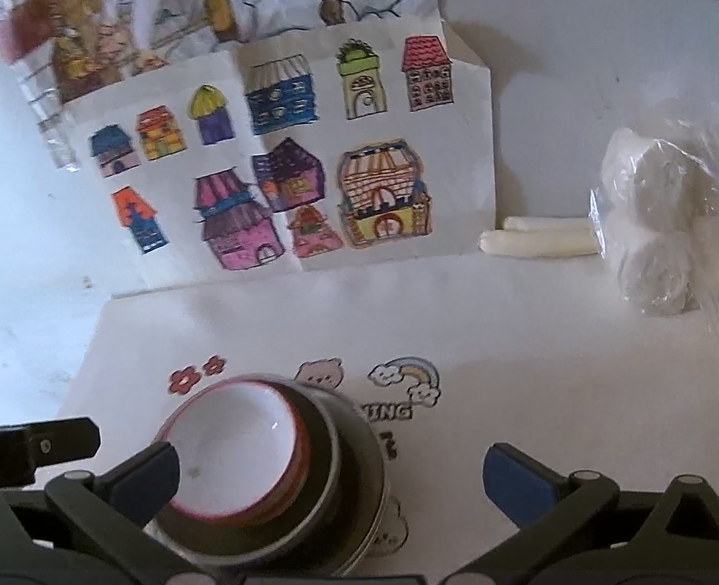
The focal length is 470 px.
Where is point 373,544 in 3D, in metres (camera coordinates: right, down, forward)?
(0.011, 0.155, 0.267)

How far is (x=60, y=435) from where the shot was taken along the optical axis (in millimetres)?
159

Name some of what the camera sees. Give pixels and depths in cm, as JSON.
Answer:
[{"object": "metal bowls", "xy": [352, 503], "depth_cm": 25.5}]

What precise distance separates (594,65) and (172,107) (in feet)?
1.176

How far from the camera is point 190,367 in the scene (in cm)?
41.7

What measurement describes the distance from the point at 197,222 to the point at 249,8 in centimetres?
22.2

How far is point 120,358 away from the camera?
17.61 inches

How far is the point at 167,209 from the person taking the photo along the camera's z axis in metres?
0.447

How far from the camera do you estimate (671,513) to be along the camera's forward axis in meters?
0.064

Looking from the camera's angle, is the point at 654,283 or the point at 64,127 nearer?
the point at 654,283

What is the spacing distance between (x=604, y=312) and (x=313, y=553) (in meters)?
0.294

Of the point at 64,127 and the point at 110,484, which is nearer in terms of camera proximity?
the point at 110,484

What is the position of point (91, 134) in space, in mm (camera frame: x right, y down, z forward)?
(-251, -156, 384)

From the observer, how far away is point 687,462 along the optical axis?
0.250 m

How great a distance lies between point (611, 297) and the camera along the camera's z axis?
0.371m

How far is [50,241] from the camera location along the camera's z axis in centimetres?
47.4

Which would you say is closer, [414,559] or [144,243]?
[414,559]
